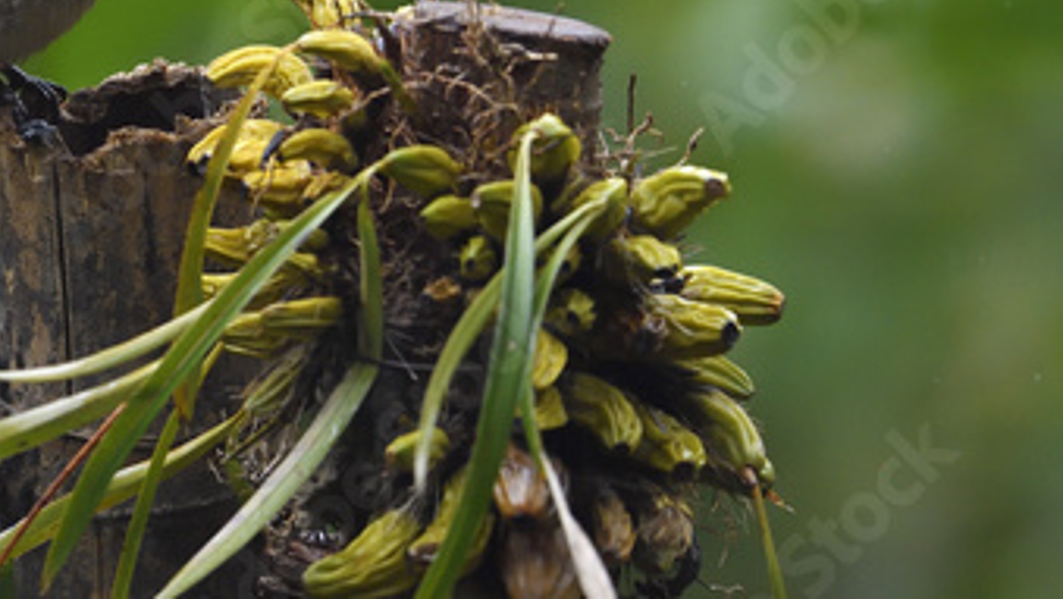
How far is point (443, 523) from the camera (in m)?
4.814
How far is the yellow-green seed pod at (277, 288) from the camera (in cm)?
522.1
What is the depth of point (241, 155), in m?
5.505
